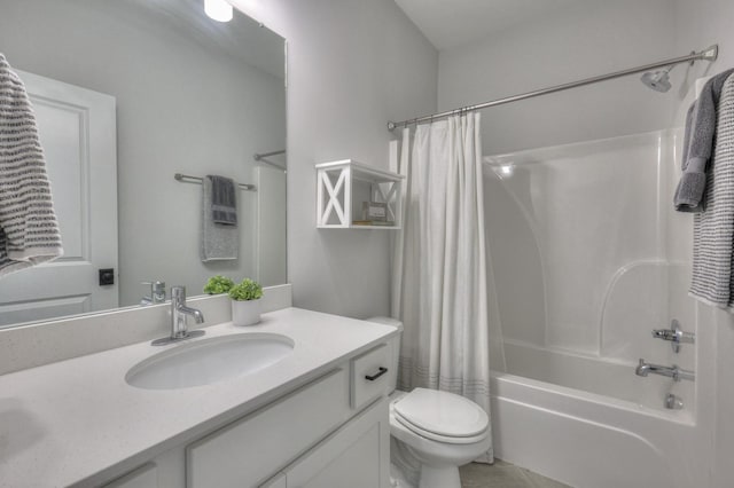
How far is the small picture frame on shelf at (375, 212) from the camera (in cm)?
172.9
